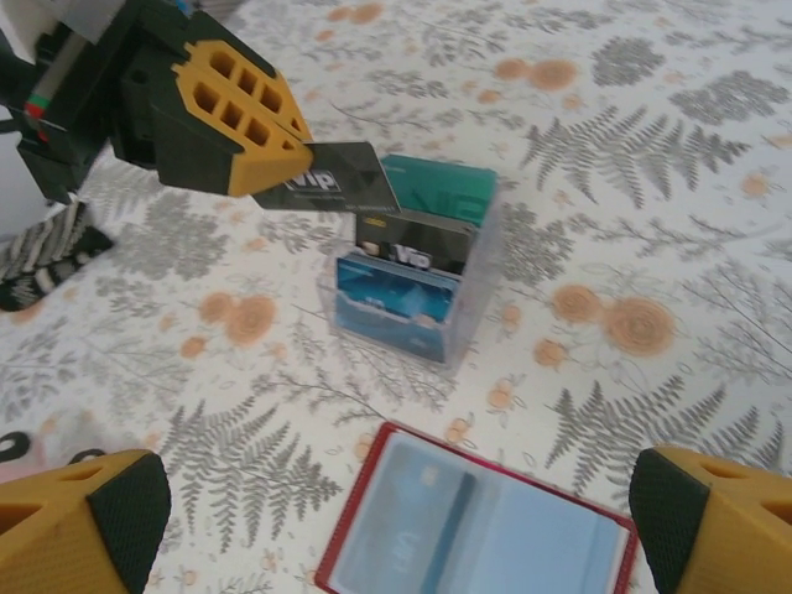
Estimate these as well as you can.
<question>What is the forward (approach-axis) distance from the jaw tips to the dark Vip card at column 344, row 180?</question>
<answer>171 millimetres</answer>
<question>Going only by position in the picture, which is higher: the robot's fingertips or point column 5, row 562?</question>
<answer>the robot's fingertips</answer>
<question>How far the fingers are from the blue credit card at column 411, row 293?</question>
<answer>228 millimetres</answer>
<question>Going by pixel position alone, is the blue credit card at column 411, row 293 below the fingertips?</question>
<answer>no</answer>
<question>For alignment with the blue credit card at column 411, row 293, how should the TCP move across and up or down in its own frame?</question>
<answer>9 millimetres right; 68 millimetres down</answer>
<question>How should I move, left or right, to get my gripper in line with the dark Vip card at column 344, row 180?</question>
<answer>left</answer>
